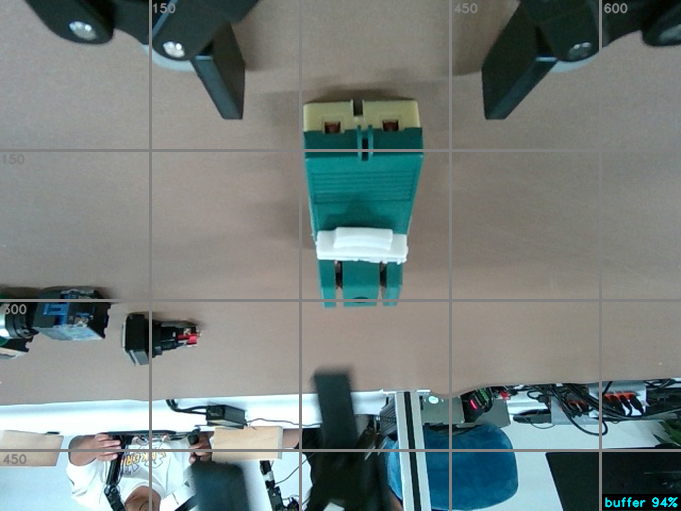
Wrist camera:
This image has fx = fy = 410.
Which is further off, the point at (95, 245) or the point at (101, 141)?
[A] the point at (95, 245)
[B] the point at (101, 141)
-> A
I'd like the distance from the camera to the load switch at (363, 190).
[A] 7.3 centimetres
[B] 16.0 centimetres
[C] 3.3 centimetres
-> B
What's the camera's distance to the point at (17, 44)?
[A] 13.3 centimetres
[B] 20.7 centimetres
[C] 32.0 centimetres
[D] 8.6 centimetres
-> A
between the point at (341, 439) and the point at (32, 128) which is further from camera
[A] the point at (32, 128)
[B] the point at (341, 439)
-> B
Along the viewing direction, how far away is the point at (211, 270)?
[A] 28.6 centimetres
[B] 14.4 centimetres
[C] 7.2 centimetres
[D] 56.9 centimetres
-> A
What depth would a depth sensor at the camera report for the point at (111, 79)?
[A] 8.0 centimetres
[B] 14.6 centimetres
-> B
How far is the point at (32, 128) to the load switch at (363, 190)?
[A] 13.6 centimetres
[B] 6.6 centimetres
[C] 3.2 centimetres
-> A
